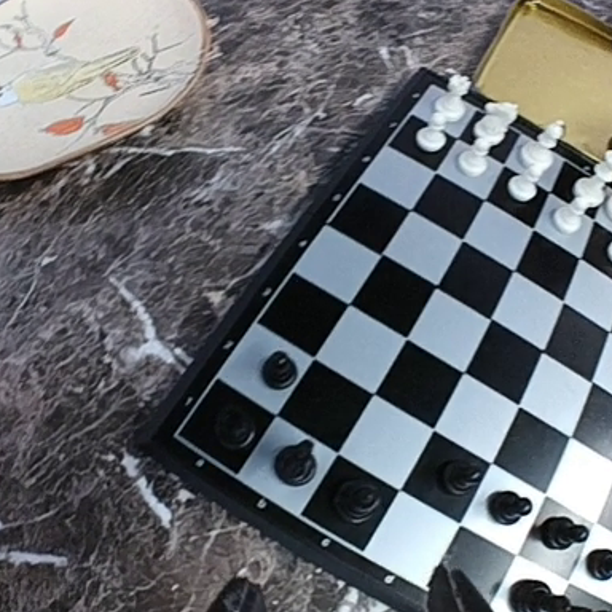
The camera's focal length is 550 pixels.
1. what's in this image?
A chessboard with black and white pieces sits on a dark marbled surface, with part of a bird-patterned plate and a gold-coloured tray near the edges.
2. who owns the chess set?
Can't tell who owns it from the photo.
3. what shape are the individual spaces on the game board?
square
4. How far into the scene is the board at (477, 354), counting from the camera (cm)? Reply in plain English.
From the lens, the board at (477, 354) is about 25.6 cm away.
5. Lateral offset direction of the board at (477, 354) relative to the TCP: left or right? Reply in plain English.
From the hand's current position, the board at (477, 354) is to the right.
